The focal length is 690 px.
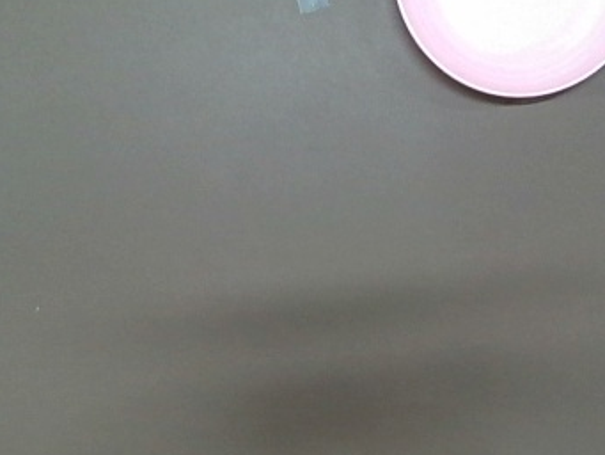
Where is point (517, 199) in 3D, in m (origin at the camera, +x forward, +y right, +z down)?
(0.557, 0.177, -0.023)

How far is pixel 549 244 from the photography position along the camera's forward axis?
0.56m

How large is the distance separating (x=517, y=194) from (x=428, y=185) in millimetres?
74

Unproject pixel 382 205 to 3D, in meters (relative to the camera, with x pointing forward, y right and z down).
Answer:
(0.566, 0.066, -0.018)

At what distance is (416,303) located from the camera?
0.57 metres

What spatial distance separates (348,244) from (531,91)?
0.624 ft

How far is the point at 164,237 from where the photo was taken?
58.4 centimetres

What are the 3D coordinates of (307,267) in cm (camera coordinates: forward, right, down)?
(57.8, 0.5, 3.4)

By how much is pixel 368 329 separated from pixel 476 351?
94mm

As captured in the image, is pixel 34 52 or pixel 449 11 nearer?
pixel 449 11

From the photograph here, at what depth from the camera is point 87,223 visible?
58.8 cm

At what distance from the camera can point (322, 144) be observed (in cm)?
56.5

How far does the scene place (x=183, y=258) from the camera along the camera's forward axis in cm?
58.5

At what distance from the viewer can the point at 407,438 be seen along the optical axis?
0.59 metres

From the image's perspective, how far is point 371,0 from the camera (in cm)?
54.7

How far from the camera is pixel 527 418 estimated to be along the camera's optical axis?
0.58 meters

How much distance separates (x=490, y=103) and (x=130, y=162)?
0.30 meters

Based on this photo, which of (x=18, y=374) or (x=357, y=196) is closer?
(x=357, y=196)

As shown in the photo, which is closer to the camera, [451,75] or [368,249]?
[451,75]

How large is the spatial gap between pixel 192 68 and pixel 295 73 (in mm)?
83

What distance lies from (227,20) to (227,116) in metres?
0.08

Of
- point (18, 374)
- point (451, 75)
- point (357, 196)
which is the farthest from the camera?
point (18, 374)

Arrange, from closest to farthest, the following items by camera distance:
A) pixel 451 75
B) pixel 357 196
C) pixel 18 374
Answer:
pixel 451 75 → pixel 357 196 → pixel 18 374
